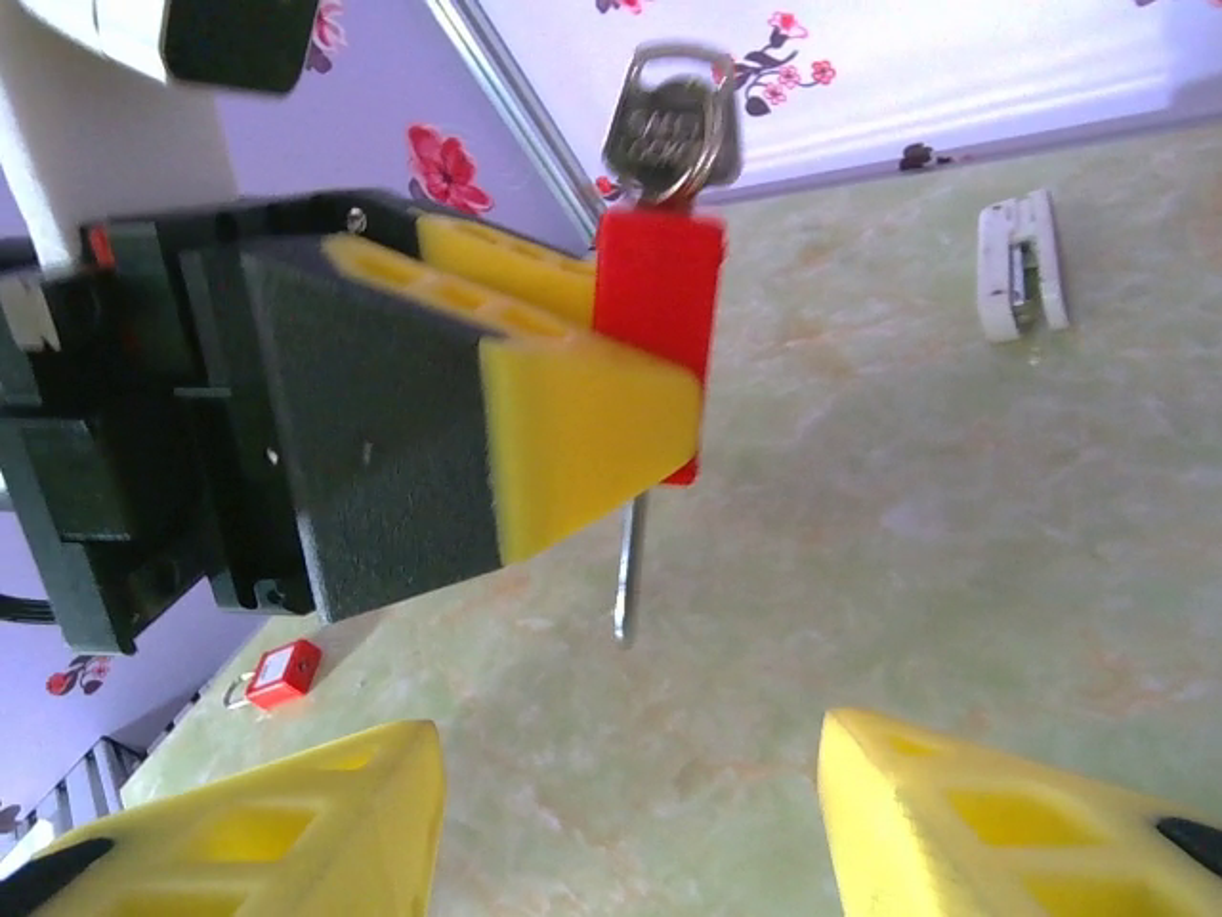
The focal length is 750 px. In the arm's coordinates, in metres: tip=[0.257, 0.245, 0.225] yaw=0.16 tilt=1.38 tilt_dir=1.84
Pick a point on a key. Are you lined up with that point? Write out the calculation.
Key: at (669, 128)
Where the gripper would land if lowered vertically: below the image
Error right in the image ~ 0.034 m
Error up in the image ~ 0.077 m
Image right, in the arm's axes = (cos(yaw), sin(yaw)) = (cos(0.16), sin(0.16)) = (0.987, 0.159)
Image up, in the arm's axes = (-sin(yaw), cos(yaw)) = (-0.159, 0.987)
Move = error right * image right + error up * image up = 0.034 * (0.987, 0.159) + 0.077 * (-0.159, 0.987) = (0.021, 0.081) m
Goal = tip + move = (0.257, 0.245) + (0.021, 0.081) = (0.278, 0.326) m
Distance to move = sqrt(0.021**2 + 0.081**2) = 0.084 m
Lined up (within 0.02 m)? 0.084 >= 0.02, so no
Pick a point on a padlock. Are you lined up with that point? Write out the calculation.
Padlock: at (655, 314)
Where the gripper would land if lowered vertically: below the image
Error right in the image ~ 0.019 m
Error up in the image ~ 0.058 m
Image right, in the arm's axes = (cos(yaw), sin(yaw)) = (cos(0.16), sin(0.16)) = (0.987, 0.159)
Image up, in the arm's axes = (-sin(yaw), cos(yaw)) = (-0.159, 0.987)
Move = error right * image right + error up * image up = 0.019 * (0.987, 0.159) + 0.058 * (-0.159, 0.987) = (0.010, 0.060) m
Goal = tip + move = (0.257, 0.245) + (0.010, 0.060) = (0.267, 0.305) m
Distance to move = sqrt(0.010**2 + 0.060**2) = 0.061 m
Lined up (within 0.02 m)? 0.061 >= 0.02, so no
